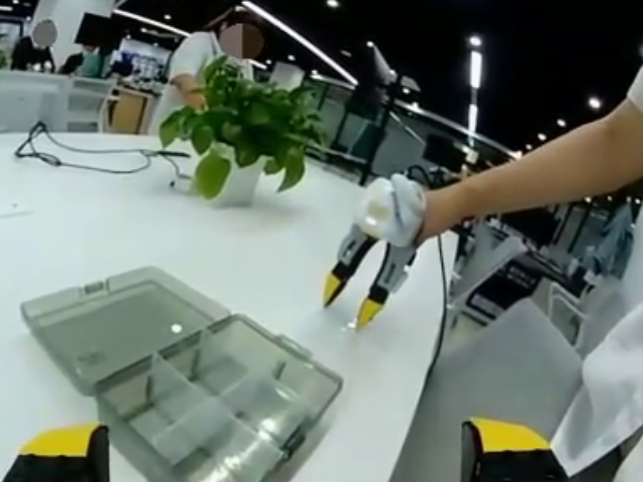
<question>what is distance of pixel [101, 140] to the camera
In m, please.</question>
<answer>0.936</answer>
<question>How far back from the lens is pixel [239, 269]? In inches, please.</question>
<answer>19.4</answer>
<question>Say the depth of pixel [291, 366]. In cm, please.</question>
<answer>29.1</answer>
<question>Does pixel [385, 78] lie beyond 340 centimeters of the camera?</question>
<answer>Nope.</answer>
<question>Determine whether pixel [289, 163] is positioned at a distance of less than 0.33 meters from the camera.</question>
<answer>Nope.</answer>
